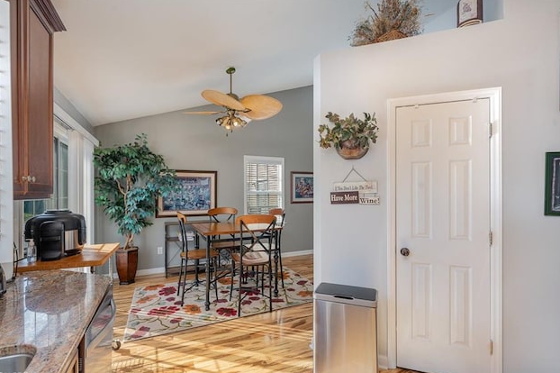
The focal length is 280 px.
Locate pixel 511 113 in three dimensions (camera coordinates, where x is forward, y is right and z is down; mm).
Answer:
(1909, 1570, -497)

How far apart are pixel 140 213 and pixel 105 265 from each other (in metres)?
1.06

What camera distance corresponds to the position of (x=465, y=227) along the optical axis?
2019 millimetres

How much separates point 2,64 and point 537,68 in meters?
2.91

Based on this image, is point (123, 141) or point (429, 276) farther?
point (123, 141)

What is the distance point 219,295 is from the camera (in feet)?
12.1

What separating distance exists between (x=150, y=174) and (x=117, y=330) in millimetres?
2169

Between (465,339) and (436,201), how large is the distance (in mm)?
1007

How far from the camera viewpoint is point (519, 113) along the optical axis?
1896 millimetres

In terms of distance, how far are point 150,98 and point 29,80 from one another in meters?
2.51

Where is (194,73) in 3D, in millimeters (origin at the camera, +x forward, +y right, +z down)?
(3303, -1005, -1333)

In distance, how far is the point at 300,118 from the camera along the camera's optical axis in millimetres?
5911

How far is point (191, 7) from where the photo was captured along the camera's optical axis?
2051 mm

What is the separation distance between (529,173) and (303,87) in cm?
460

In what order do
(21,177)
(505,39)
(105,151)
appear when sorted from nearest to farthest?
(21,177) → (505,39) → (105,151)

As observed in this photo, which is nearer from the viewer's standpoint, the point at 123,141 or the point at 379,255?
the point at 379,255

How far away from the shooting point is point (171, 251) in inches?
185

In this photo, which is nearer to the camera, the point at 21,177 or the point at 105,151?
the point at 21,177

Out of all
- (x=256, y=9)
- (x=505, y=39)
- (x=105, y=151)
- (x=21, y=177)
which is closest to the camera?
(x=21, y=177)

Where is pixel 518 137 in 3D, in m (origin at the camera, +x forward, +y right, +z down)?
(1.89, 1.60, -0.33)

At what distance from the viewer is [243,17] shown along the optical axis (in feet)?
7.87

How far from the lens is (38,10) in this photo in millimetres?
1445

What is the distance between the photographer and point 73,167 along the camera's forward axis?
3.41 m
